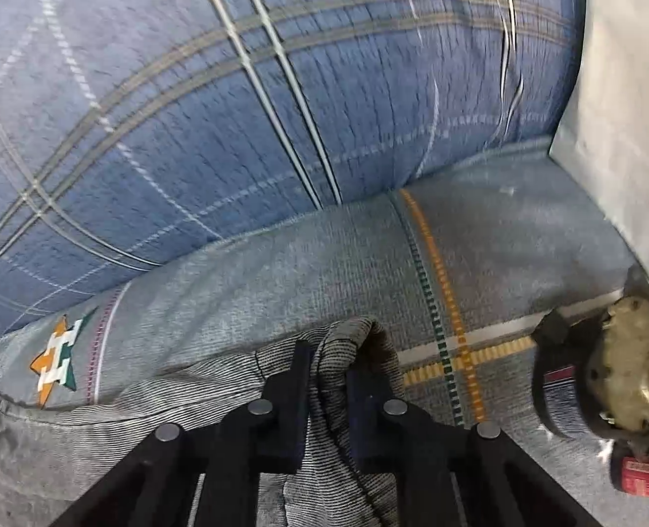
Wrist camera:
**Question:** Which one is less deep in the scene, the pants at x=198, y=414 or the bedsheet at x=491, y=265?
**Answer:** pants

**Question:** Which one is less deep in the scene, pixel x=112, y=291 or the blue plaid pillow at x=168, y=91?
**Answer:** blue plaid pillow at x=168, y=91

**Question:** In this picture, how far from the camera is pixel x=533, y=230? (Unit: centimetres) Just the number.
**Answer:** 16.6

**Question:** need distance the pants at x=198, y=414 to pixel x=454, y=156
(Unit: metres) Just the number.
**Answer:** 0.228

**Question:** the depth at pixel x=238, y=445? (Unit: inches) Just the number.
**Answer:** 2.4

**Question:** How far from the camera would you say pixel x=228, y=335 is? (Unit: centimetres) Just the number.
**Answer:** 16.1

